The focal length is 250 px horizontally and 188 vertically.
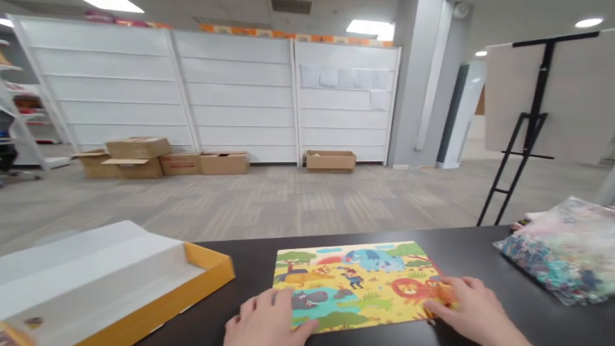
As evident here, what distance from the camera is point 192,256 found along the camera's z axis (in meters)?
0.488

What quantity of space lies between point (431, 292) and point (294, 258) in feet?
0.879

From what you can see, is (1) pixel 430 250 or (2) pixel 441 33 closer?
(1) pixel 430 250

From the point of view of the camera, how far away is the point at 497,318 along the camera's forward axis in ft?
0.813

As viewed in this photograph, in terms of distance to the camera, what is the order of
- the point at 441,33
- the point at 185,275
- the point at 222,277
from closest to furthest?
the point at 222,277, the point at 185,275, the point at 441,33

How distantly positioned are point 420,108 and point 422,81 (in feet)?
1.176

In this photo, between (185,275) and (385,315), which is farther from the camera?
(185,275)

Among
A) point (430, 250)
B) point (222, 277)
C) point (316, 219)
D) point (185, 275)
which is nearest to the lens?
point (222, 277)

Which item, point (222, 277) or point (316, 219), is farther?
point (316, 219)

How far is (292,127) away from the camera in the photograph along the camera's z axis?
309.6 cm

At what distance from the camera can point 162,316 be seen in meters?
0.355

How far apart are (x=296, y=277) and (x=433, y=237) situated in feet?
3.842

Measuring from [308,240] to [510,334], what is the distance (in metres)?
1.430

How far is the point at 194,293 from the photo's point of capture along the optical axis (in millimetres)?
390

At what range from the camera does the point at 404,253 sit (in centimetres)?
48.8

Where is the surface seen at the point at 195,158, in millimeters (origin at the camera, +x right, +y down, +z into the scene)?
(-1215, -192, 3085)

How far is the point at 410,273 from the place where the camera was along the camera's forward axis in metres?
0.426

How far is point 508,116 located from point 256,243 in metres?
1.627

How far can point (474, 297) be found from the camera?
28.1cm

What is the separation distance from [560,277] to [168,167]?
334.6 cm

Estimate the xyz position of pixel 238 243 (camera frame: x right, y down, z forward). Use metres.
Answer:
(-0.409, 0.578, 1.580)

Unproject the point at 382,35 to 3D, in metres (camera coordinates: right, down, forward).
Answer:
(1.077, -2.537, 3.699)

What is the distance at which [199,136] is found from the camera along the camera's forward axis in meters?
3.236
